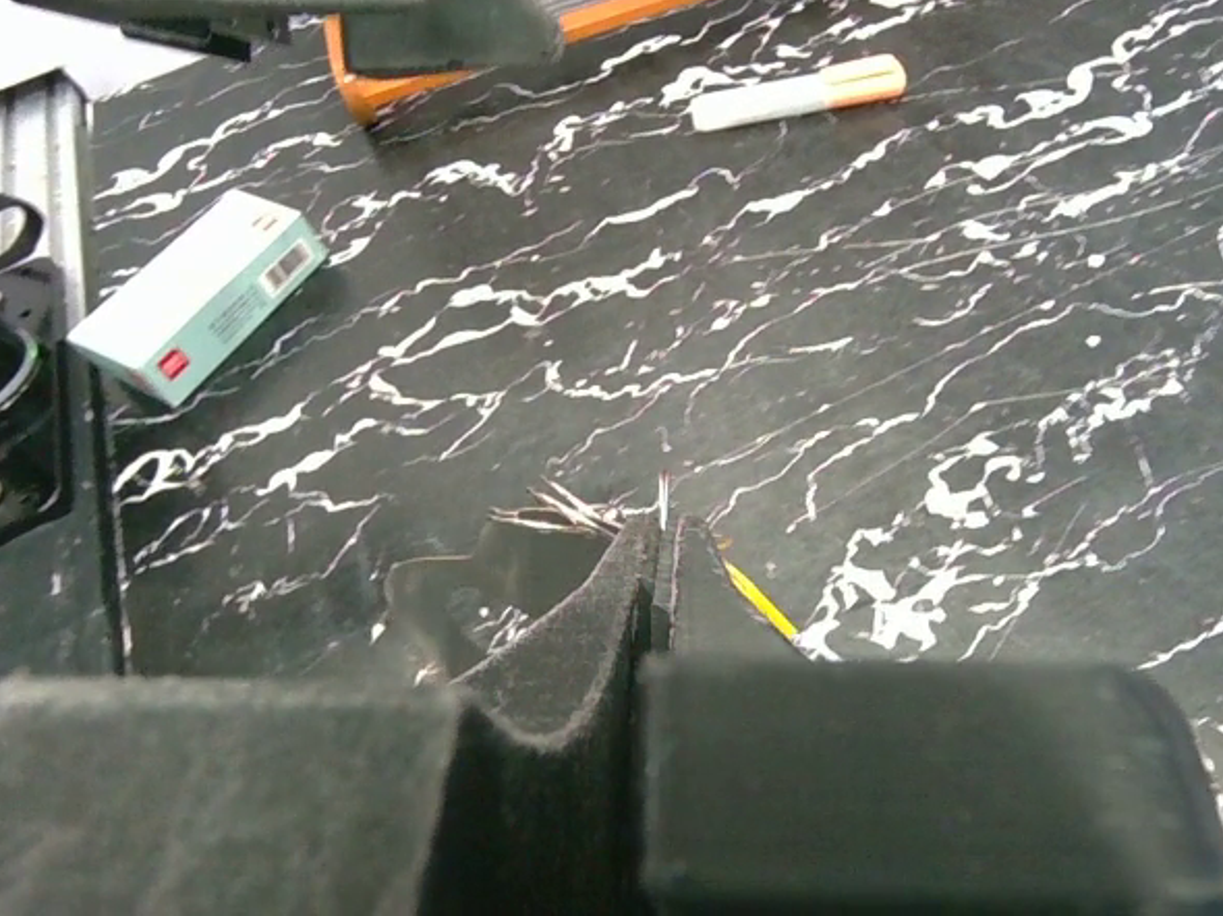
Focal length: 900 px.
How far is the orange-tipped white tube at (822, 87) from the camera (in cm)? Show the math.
Physical size ≈ 12.0 cm
Edge pixels: (689, 112), (905, 73)
Size in the image = √((905 - 689)² + (112 - 73)²) = 219 px
Depth = focal length · physical size / size in the image = 900 · 12.0 / 219 = 49.3 cm
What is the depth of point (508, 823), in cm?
4.8
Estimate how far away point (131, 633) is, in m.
0.364
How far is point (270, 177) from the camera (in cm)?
54.0
